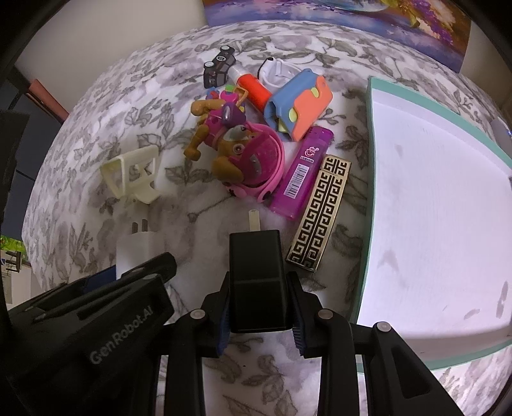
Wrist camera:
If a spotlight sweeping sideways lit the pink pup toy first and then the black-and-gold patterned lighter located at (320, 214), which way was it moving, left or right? Right
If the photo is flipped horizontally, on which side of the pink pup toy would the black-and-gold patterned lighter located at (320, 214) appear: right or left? Left
